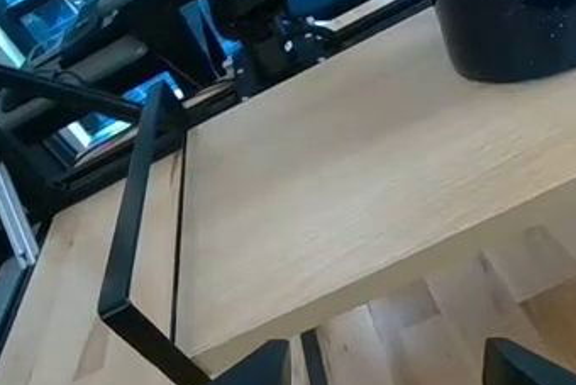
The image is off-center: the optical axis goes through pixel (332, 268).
### Compute the offset of the black mug from the fingertips (where they meet when closed) in the camera frame, x right, y down, z forward, in mm.
(62, -115, 100)

